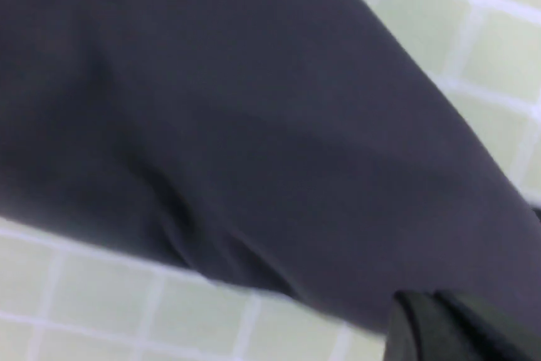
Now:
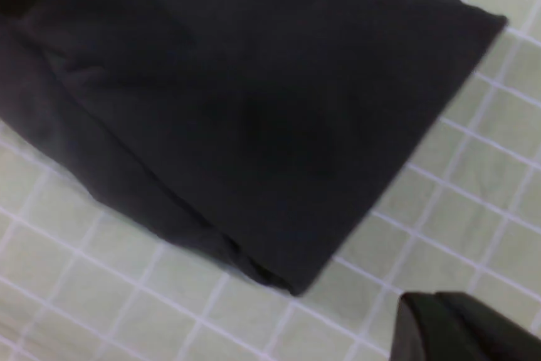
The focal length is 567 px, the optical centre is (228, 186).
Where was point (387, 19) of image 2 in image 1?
out of view
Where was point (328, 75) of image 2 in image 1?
out of view
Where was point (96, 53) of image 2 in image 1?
out of view
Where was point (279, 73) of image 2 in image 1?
out of view
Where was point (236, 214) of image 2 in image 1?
out of view
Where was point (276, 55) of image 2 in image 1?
out of view
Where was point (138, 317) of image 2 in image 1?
out of view
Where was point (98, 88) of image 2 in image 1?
out of view
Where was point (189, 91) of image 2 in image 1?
out of view
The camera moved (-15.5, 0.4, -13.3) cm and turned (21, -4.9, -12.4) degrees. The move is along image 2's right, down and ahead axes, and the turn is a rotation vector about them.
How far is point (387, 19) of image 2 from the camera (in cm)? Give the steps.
Same point in image 1: out of view, so can't triangulate
Depth ≈ 34.5 cm
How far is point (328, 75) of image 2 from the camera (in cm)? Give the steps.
Same point in image 1: out of view, so can't triangulate
Depth ≈ 34.8 cm
